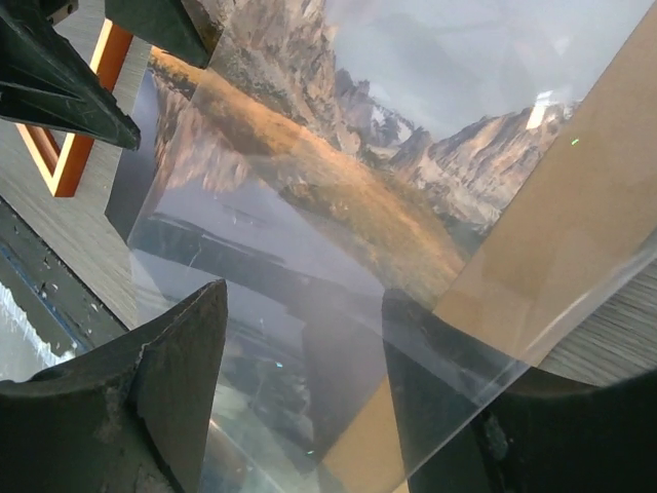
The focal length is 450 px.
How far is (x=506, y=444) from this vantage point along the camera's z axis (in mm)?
56

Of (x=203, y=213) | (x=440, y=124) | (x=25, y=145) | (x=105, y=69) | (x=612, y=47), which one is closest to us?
(x=612, y=47)

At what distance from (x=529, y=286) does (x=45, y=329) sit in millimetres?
524

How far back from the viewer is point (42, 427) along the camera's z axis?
49 mm

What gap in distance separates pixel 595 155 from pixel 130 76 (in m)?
0.359

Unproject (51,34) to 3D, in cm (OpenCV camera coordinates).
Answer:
(-13.1, -10.0, 20.3)

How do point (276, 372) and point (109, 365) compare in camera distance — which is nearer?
point (109, 365)

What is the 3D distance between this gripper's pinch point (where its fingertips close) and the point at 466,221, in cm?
9.9

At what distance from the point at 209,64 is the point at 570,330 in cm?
27.5

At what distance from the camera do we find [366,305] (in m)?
0.243

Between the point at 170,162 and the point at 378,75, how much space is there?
0.184m

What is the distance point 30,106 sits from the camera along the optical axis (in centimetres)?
23.2

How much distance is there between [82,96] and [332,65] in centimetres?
13.5

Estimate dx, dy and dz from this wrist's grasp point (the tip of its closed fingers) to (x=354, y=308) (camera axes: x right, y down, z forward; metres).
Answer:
(0.023, 0.017, 0.098)

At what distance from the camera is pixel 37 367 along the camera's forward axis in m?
0.519

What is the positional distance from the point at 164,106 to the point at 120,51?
0.088 meters

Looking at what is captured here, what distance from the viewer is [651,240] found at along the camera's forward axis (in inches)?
6.69

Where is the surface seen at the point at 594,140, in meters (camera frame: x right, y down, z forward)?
(0.105, -0.042, 0.178)

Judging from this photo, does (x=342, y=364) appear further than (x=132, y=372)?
Yes

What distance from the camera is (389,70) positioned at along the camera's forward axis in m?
0.229

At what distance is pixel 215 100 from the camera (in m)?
0.307

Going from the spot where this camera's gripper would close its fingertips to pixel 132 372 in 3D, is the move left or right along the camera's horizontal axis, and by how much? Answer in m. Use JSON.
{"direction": "left", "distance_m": 0.026}

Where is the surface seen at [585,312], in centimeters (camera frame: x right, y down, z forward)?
(10.4, 2.7, 18.3)

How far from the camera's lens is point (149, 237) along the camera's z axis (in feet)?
1.185

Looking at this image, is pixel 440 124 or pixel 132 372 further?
pixel 440 124

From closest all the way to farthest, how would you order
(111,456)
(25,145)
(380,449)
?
1. (111,456)
2. (380,449)
3. (25,145)

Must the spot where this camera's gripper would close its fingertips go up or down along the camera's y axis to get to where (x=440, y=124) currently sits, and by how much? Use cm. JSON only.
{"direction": "up", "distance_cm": 7.6}
